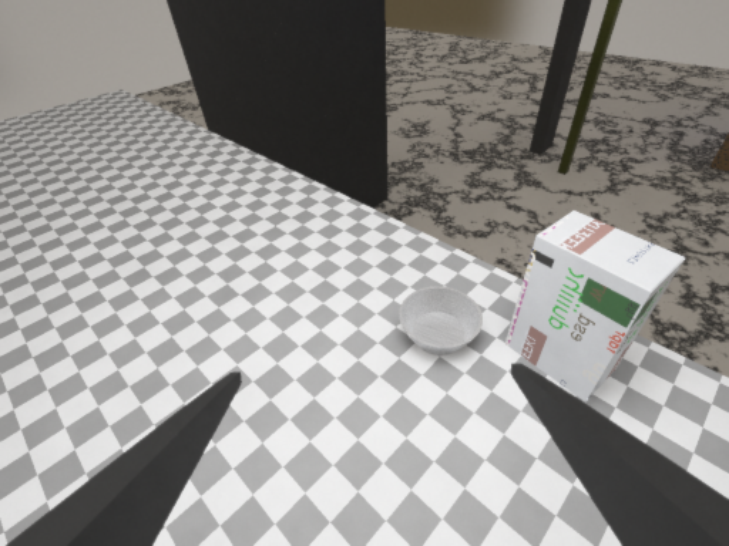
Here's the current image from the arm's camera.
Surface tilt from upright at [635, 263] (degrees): 90
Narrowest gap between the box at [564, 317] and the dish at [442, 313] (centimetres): 2.0
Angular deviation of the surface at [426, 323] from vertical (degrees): 89
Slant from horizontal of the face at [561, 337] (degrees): 90
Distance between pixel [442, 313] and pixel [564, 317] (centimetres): 10.5
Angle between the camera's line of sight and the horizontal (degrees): 41
